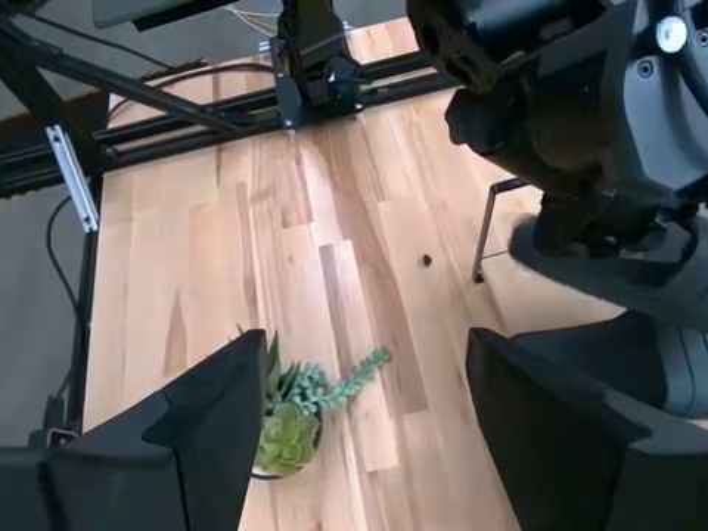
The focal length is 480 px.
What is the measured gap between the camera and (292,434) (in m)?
0.450

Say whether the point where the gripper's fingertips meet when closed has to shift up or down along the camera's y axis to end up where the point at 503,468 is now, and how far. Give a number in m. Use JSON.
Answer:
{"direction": "down", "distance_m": 0.020}

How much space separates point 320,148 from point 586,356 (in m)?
0.449

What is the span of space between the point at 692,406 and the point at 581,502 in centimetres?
43.4

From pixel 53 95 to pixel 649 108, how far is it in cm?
69.1

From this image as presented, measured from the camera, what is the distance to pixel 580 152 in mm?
224

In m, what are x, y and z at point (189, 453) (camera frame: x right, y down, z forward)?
(-0.021, 0.024, 0.059)

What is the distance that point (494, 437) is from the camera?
0.094m

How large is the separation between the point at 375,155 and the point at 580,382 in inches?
25.03

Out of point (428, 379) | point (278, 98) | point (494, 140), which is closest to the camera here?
point (494, 140)

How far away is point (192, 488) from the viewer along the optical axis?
0.200ft

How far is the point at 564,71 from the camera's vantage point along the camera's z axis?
8.59 inches

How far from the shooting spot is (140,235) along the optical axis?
2.208 feet

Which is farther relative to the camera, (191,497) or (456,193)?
(456,193)

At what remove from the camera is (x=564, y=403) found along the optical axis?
72mm

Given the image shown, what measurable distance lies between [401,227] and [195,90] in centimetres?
45.3

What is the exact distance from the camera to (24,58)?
1.827 ft

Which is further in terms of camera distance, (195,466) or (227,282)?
(227,282)

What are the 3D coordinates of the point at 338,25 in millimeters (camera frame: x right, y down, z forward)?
(-20, -300, 594)

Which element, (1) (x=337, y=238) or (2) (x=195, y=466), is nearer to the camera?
(2) (x=195, y=466)

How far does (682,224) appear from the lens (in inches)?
10.24

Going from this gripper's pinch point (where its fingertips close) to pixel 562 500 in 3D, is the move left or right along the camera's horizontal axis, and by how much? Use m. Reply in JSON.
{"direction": "right", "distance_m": 0.027}

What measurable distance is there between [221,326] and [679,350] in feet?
1.562

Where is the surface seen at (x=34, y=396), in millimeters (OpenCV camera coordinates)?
(-1028, 420, 1466)

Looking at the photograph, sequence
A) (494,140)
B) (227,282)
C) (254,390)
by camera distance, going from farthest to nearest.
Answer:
(227,282), (494,140), (254,390)

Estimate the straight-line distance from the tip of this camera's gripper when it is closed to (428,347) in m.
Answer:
0.457

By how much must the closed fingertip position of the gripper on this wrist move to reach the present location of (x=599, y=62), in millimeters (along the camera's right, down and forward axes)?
(96, -101, 90)
